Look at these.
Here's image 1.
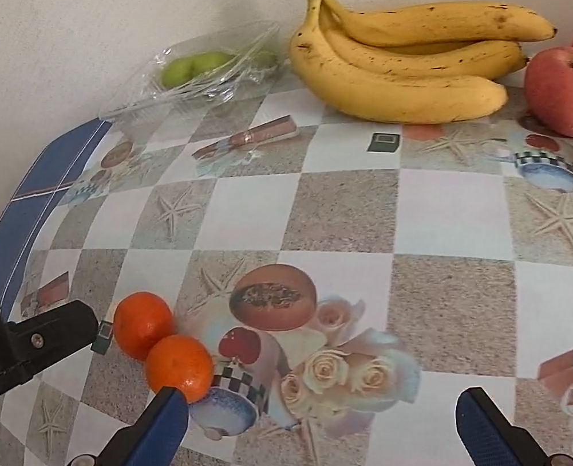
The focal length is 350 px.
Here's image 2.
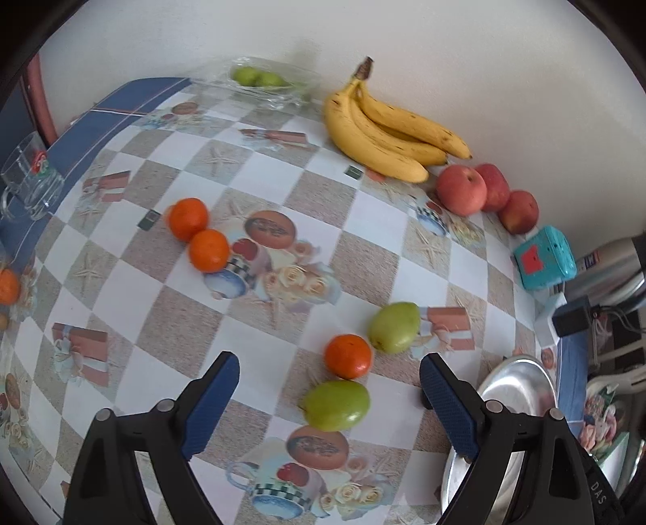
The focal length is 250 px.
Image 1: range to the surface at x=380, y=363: 15.0 cm
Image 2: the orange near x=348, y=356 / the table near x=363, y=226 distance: 13.7 cm
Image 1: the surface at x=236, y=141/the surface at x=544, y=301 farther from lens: the surface at x=236, y=141
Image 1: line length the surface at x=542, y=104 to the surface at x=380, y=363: 20.3 cm
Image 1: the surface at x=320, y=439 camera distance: 13.9 cm
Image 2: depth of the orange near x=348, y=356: 17.3 cm
